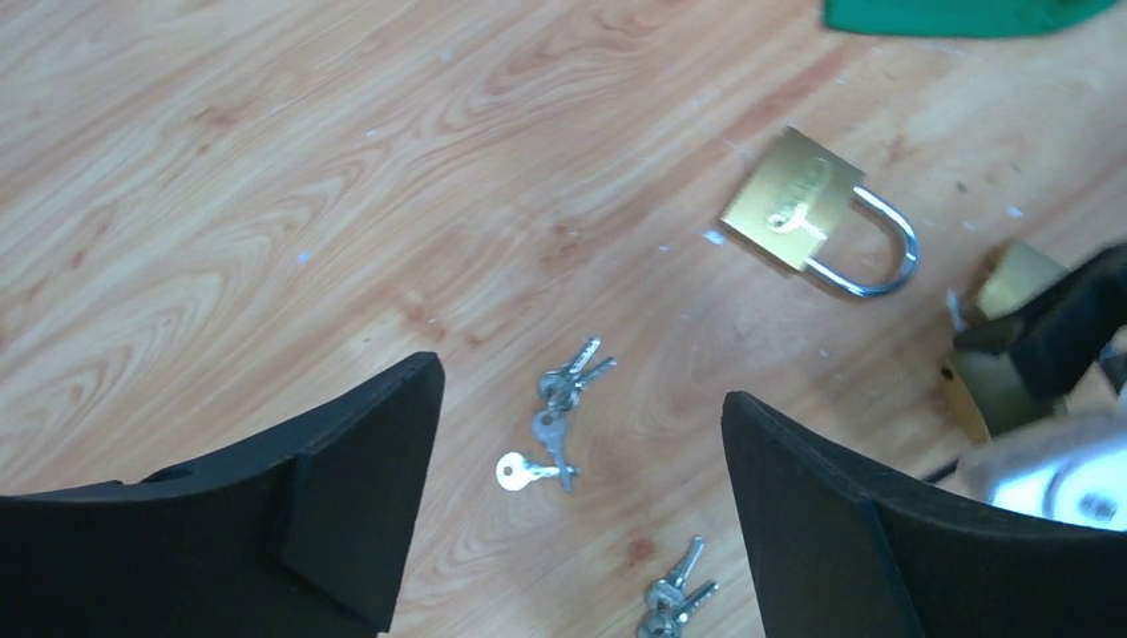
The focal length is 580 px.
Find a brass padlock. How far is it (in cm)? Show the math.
Pixel: (788, 206)
Endpoints: (754, 174), (912, 273)
Size in pixels = √((912 − 754)² + (273 − 174)²) = 186 px
Real size ≈ 9.8 cm
Depth = focal length × real size ÷ size in pixels = 580 × 9.8 ÷ 186 = 30.6 cm
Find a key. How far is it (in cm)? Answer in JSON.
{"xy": [549, 424], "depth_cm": 30.5}
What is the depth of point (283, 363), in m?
0.32
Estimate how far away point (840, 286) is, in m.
0.30
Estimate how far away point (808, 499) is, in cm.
9.0
